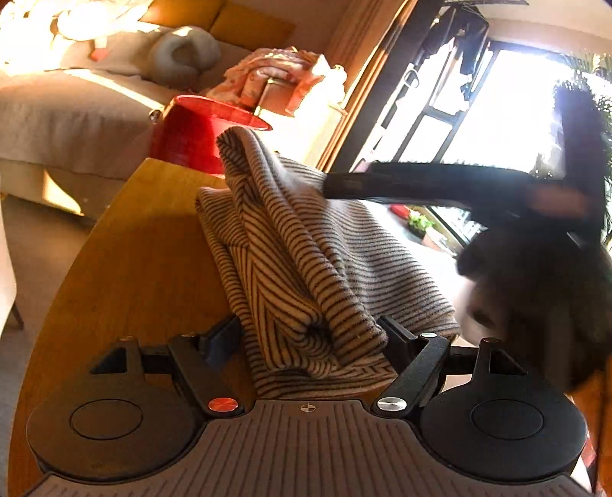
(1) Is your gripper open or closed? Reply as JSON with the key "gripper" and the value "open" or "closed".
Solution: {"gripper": "open"}
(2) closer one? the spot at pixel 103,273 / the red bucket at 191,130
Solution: The spot at pixel 103,273
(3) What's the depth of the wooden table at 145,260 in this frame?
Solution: Around 17.0 centimetres
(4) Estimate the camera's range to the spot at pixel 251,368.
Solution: Around 14.1 centimetres
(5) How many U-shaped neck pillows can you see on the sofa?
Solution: I can see one U-shaped neck pillow on the sofa.
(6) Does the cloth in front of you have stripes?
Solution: Yes, the cloth in front of me is striped.
